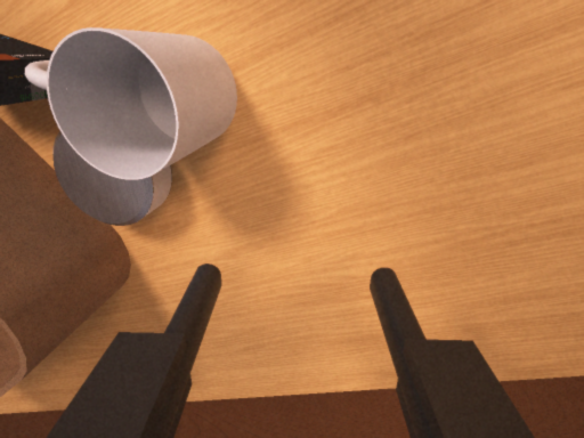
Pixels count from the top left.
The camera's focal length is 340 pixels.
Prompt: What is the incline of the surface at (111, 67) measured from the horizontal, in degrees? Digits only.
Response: 89

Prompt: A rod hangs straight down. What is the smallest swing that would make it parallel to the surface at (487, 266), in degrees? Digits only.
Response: 90

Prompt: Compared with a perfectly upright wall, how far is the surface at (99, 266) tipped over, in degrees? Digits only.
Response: 0

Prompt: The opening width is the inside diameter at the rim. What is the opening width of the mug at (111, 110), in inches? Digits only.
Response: 2.9

